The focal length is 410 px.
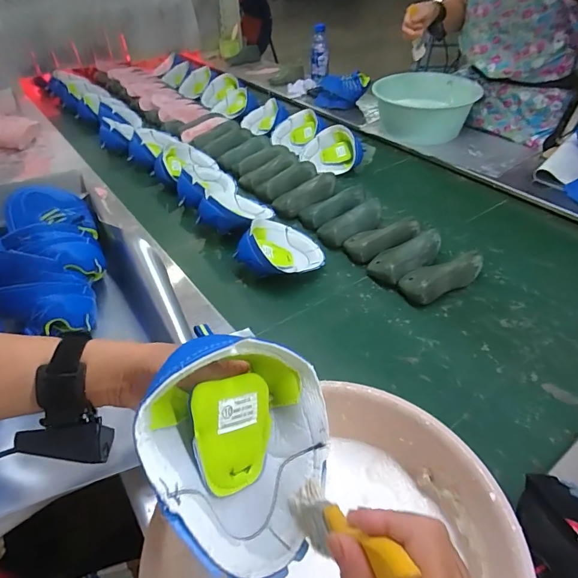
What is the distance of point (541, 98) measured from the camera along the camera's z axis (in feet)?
3.959

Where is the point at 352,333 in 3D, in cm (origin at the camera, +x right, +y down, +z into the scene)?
(11.3, 7.9, 73.1)

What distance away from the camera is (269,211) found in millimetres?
990

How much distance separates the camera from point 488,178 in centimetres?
109.7

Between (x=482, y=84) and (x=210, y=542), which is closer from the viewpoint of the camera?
(x=210, y=542)

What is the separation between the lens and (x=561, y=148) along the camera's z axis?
1.130 meters

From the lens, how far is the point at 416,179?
1136mm

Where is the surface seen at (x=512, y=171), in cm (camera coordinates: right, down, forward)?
(60.7, -31.9, 112.1)

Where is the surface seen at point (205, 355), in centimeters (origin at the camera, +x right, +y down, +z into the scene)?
(-5.5, 4.4, 27.6)

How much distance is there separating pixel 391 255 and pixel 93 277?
56.5cm

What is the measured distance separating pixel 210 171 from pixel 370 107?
27.31 inches

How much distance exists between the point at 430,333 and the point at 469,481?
0.354 m

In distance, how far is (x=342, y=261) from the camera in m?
0.876

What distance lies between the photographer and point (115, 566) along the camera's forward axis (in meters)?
0.492

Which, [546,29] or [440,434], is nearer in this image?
[440,434]

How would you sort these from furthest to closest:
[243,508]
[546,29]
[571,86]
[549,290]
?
[571,86] → [546,29] → [549,290] → [243,508]

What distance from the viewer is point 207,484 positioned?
11.35 inches

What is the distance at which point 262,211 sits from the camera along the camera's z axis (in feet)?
3.280

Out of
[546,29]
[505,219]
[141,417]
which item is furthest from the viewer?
[546,29]

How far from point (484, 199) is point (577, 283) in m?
0.325

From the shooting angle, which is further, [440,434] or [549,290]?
[549,290]

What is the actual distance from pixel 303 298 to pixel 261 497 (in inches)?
19.33

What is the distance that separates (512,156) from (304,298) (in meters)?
0.811
